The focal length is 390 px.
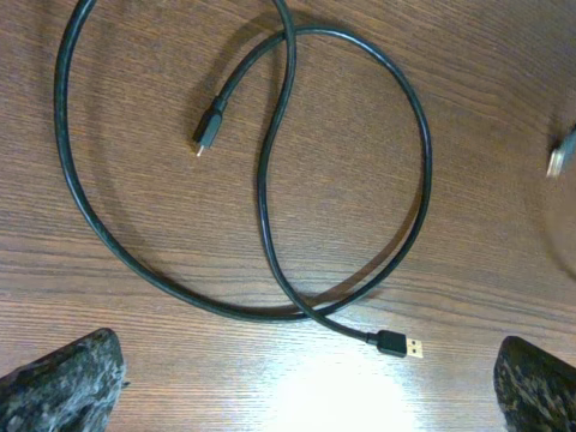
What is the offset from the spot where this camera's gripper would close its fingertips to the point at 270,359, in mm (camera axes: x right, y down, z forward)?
(-18, 64, 173)

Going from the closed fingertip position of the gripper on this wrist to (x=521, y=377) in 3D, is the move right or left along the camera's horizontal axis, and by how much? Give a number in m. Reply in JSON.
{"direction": "right", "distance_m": 0.046}

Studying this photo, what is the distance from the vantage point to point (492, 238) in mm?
306

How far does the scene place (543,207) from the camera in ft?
1.036

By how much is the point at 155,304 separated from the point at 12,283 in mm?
72

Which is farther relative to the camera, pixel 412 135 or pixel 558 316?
pixel 558 316

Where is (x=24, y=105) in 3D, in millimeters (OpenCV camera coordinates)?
(-129, -55, 201)

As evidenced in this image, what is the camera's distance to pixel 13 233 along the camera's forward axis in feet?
0.689

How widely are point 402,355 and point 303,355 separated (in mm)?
81

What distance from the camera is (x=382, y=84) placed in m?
0.253

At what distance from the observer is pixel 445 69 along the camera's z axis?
0.264 meters

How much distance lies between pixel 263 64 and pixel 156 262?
0.431 ft

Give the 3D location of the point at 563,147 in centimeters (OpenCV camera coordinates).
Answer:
(23.2, -5.8, 30.9)

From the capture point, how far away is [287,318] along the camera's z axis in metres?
0.263

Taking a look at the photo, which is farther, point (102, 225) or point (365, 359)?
point (365, 359)

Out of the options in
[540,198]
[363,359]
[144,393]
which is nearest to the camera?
[144,393]

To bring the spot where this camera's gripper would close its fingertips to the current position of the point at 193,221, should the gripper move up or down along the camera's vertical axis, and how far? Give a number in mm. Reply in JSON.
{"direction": "up", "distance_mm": 31}

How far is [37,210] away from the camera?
0.211 m

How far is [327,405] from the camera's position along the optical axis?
0.289m

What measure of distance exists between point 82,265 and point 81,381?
0.523ft

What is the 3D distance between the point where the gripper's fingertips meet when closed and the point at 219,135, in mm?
164

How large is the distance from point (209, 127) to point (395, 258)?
15.7 cm

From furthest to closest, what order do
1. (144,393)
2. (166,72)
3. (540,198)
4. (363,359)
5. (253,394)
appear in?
(540,198) > (363,359) > (253,394) > (144,393) > (166,72)

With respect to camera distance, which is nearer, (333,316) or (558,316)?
(333,316)

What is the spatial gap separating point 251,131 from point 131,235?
0.299ft

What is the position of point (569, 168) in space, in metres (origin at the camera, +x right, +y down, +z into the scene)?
(0.243, -0.041, 0.316)

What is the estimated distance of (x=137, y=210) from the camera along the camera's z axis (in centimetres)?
22.5
